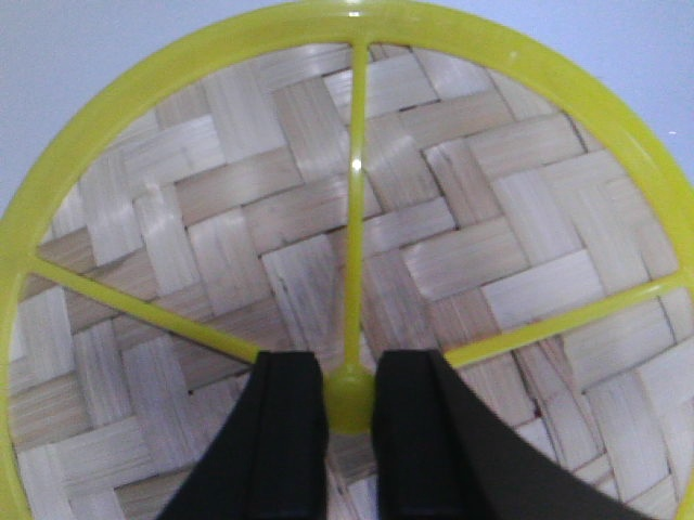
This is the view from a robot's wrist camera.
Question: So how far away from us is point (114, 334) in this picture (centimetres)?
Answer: Approx. 13.5 centimetres

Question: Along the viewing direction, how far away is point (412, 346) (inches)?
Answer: Approx. 5.2 inches

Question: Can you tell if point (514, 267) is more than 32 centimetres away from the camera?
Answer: No

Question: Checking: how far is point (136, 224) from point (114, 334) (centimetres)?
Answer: Approx. 2.9 centimetres

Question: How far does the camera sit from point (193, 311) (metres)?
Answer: Approx. 0.134 metres

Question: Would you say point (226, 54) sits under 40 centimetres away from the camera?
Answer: Yes

